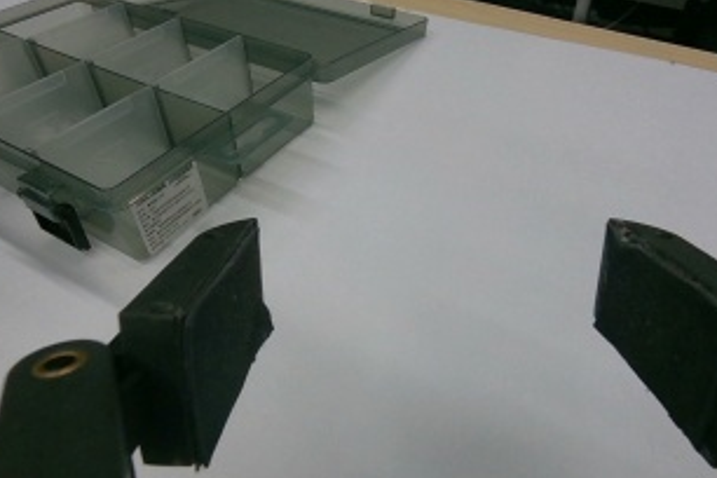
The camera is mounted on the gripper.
67 mm wide hole, the white label pass or not
[A] No
[B] Yes
[B] Yes

Compute the depth of the lid in camera coordinates.
[A] 174 mm
[B] 375 mm
[B] 375 mm

How much distance separates the camera from the white label?
[A] 101 mm
[B] 440 mm
[C] 211 mm
[C] 211 mm

